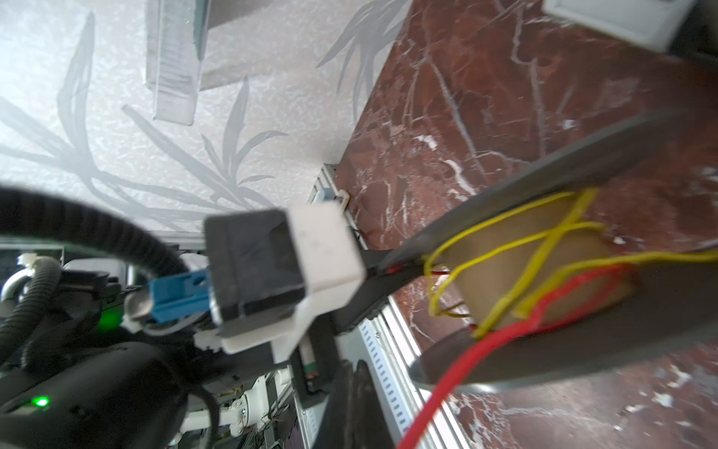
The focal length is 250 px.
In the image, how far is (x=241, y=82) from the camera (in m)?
0.53

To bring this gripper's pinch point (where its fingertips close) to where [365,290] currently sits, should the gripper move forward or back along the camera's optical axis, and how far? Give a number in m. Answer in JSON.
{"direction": "forward", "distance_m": 0.058}

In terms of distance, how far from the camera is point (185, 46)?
0.37 metres

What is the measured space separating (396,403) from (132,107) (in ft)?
2.35

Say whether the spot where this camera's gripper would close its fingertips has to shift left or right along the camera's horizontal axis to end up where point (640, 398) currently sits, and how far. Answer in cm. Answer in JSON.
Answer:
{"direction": "right", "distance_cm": 26.0}

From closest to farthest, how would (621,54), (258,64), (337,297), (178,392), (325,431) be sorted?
(325,431) → (337,297) → (178,392) → (621,54) → (258,64)

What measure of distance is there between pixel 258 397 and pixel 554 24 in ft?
4.00

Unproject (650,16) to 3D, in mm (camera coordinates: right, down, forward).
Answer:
(244, -159, 205)

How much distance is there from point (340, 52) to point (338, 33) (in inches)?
1.33

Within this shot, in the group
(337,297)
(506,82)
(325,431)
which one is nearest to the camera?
(325,431)

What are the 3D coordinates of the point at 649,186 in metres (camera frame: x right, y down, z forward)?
(0.269, -0.033, 0.227)

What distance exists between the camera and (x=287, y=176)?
72.4 cm

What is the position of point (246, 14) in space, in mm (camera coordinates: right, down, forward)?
(-185, -358, 456)

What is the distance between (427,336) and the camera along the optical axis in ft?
1.36

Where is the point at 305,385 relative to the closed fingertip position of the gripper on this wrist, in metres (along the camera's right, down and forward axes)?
(-0.022, 0.027, 0.037)

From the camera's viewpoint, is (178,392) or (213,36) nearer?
(178,392)

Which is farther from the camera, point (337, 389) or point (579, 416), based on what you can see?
point (579, 416)

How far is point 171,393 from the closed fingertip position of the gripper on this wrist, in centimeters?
9.3

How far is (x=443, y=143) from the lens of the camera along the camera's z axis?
1.333 feet

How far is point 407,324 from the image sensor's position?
0.45 metres

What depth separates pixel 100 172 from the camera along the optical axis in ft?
1.76

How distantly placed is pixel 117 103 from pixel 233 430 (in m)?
1.00

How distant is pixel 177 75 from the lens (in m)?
0.39

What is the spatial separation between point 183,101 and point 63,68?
20.6cm

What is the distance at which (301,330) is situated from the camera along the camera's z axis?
0.339ft

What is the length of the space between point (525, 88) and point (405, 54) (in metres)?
0.25

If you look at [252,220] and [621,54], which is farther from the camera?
[621,54]
